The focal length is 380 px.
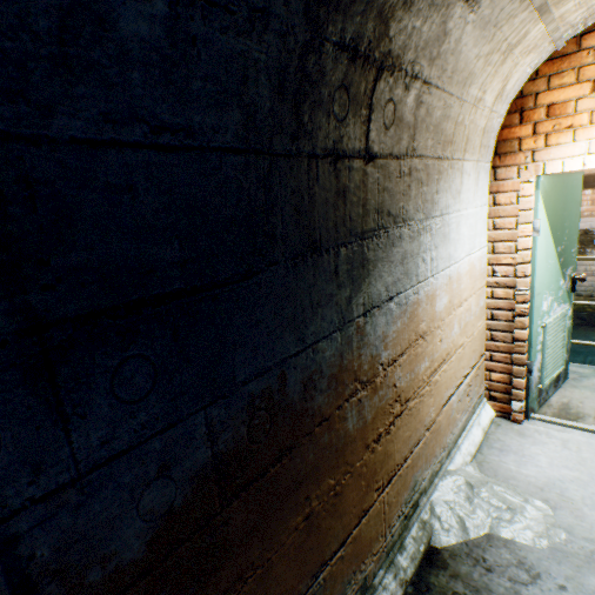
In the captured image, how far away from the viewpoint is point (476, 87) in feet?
7.64

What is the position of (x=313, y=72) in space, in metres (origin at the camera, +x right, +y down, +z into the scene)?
(0.05, -0.70, 1.20)

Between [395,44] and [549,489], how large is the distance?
2957 millimetres

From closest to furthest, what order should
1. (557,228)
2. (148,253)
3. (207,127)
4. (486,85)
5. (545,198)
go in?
(148,253) → (207,127) → (486,85) → (545,198) → (557,228)

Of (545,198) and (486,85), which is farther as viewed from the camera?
(545,198)

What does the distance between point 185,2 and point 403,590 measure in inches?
106

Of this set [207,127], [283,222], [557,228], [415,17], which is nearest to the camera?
[207,127]

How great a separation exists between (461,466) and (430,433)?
0.65 m

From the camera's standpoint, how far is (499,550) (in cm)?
229

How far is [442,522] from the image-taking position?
2427mm

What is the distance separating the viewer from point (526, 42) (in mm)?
2375

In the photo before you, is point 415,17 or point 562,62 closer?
point 415,17

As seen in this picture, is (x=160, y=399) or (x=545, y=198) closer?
(x=160, y=399)

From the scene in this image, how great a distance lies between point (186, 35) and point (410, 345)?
1.80 meters

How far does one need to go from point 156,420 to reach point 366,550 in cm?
153

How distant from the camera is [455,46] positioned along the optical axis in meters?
1.83

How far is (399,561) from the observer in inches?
84.0

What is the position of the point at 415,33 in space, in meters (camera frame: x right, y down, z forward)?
(0.46, -1.04, 1.54)

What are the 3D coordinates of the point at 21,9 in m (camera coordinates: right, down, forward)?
(-0.45, -0.47, 0.60)

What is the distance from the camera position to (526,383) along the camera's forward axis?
346 centimetres

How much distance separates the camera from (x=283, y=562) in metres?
1.35

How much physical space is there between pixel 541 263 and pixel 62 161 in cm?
359

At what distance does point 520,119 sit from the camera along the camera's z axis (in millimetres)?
2988
